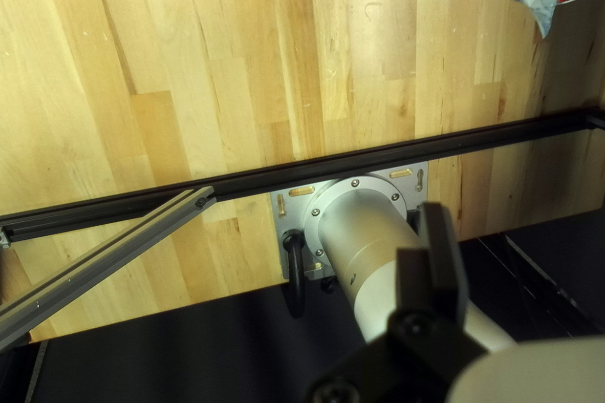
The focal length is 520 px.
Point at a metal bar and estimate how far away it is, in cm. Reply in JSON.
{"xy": [76, 216], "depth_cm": 49.7}
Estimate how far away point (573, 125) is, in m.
0.64
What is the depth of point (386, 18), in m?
0.51
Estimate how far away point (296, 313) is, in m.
0.64
